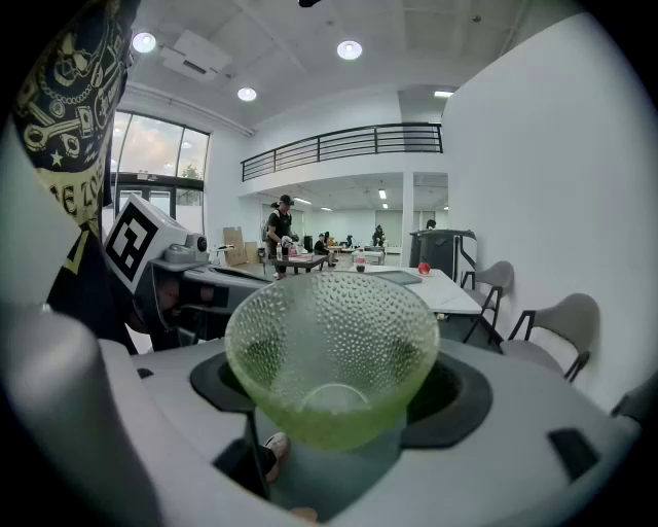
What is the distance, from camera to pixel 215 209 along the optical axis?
13.837 ft

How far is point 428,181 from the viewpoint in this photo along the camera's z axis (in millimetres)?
3332

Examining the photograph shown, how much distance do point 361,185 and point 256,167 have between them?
11.795 ft

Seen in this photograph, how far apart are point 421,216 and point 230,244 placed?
8.049 meters

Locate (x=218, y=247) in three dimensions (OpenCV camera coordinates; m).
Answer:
(-2.375, -0.278, 2.785)

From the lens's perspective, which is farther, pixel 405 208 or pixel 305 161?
pixel 305 161

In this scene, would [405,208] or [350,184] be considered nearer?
[405,208]

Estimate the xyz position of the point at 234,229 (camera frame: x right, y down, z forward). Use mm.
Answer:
(-3398, -1104, 4795)

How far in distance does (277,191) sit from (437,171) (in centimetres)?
477.8

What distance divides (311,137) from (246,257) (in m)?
4.522

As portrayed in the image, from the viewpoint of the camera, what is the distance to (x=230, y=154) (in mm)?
4247

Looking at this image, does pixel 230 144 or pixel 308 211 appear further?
pixel 308 211

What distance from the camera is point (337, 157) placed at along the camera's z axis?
343.7cm

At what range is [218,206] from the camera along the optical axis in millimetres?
4288

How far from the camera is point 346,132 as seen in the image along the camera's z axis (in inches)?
131.55

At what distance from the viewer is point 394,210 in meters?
6.416

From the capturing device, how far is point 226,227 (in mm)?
4544
